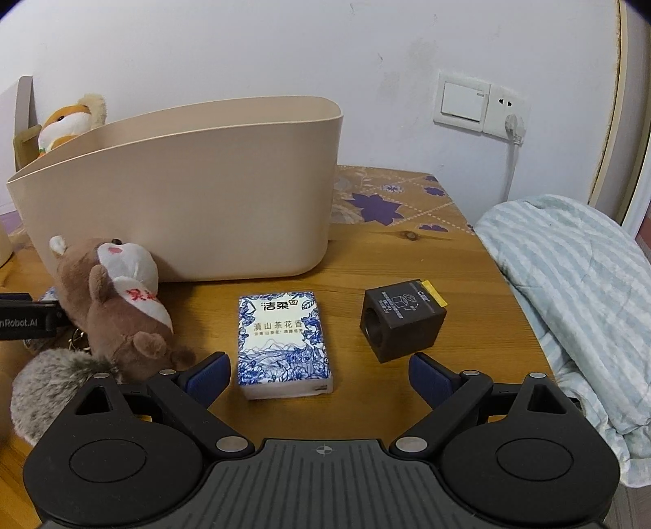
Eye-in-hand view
Could you check if point [178, 204] is closer to the camera than 10 centimetres? -> No.
What's the distance from my viewpoint to the striped blanket (centimetres)? Answer in a sentence. -> As far as I can tell, the striped blanket is 23.4 centimetres from the camera.
is there a small black box here -> Yes.
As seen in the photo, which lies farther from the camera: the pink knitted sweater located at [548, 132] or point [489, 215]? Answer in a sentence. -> I can't tell, because I don't see any pink knitted sweater.
